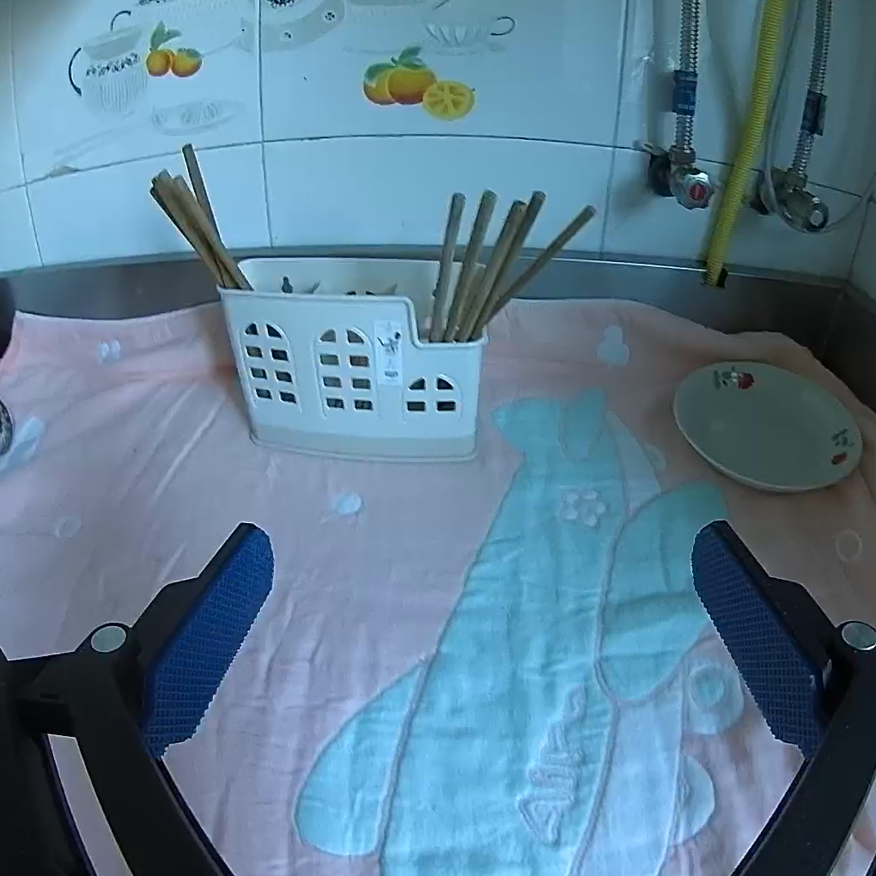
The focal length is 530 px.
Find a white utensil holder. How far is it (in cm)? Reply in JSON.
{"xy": [334, 364], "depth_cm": 36.6}
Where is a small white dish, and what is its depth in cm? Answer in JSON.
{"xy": [763, 426], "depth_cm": 44.6}
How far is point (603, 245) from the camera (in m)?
0.50
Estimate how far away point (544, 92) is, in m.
0.42
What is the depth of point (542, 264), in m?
0.33
